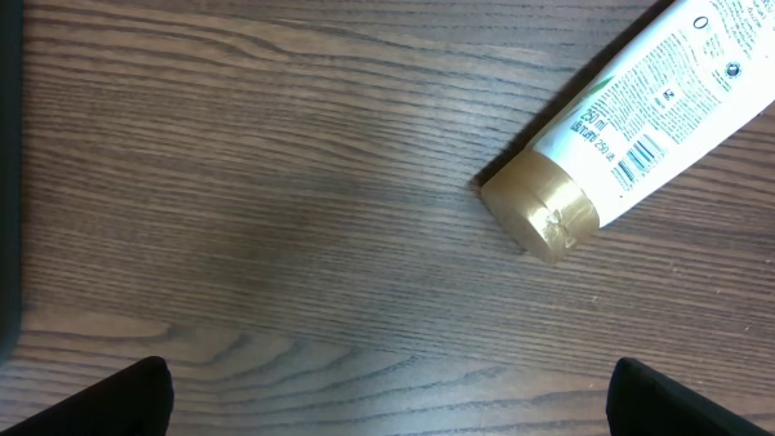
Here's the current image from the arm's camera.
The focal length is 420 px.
**What is the cap's position relative to the fingertips, in the tool frame?**
Right by 6.4 cm, up by 0.8 cm and forward by 9.0 cm.

**How far left/right must the TCP travel to sit in line with the barcode?**
Right by 10.9 cm.

**Question for the scene: gripper goes 4 cm ahead in its facing direction — is the barcode still beyond it? Answer yes or no.**
Yes.

